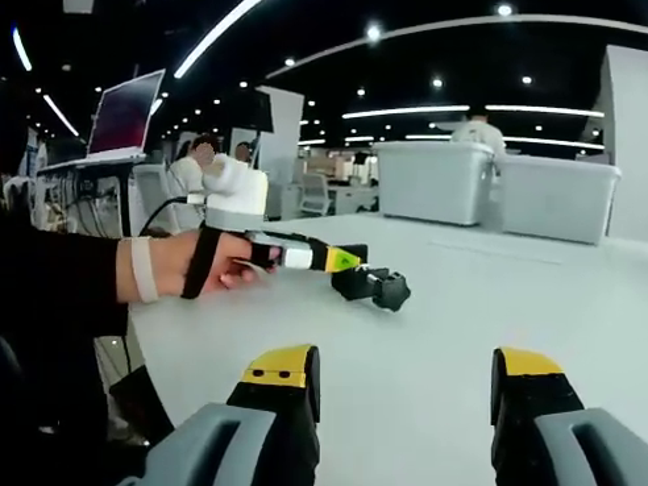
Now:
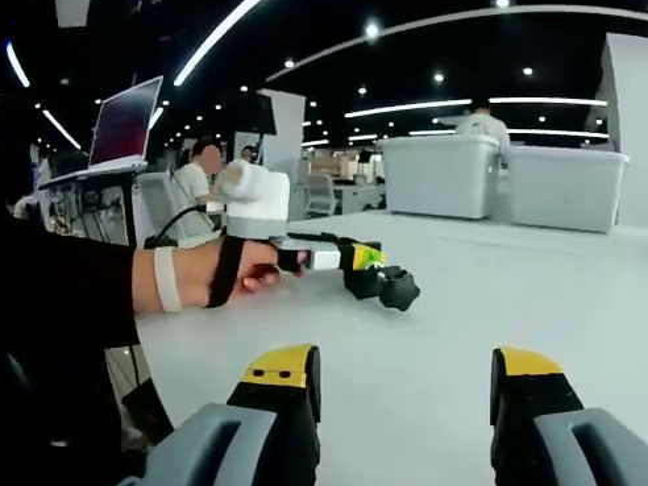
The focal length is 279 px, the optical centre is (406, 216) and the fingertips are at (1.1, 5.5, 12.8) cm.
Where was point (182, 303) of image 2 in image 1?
[158, 292]
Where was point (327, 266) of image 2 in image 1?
[298, 265]
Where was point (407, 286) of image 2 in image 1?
[398, 287]
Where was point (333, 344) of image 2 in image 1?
[327, 343]
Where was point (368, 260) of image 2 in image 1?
[341, 262]
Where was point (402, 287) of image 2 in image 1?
[393, 289]
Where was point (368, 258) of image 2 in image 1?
[341, 261]
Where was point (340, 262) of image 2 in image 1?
[312, 262]
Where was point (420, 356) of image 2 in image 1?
[410, 355]
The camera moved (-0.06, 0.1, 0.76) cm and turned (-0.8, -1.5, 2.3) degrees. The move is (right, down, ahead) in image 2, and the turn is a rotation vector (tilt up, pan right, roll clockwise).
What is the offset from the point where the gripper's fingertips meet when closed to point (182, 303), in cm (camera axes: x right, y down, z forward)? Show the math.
In image 1: (158, 292)
Lens distortion: too large to triangulate
Estimated depth ≈ 20.0 cm
Right of the camera ≈ -22.3 cm
Down from the camera ≈ 8.7 cm
Offset = (right, down, depth) - fingertips = (-22.3, 8.7, 20.0) - (1.1, 5.5, 12.8) = (-23.4, 3.2, 7.2) cm
Between the fingers? no
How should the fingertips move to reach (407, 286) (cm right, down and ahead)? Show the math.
In image 1: (398, 287)
Lens distortion: small
Without the rotation = (398, 287) rotated by (0.8, 1.5, -2.3) degrees = (408, 283)
Shift in y = 283 - 286 = -3 px, too small to triangulate
Estimated depth ≈ 25.1 cm
Right of the camera = (x - centre x) * depth / focal length = (407 - 406) * 25.1 / 279 = 0.1 cm
Down from the camera = (y - centre y) * depth / focal length = (286 - 216) * 25.1 / 279 = 6.3 cm
Offset = (right, down, depth) - fingertips = (0.1, 6.3, 25.1) - (1.1, 5.5, 12.8) = (-1.0, 0.8, 12.3) cm
Between the fingers? no
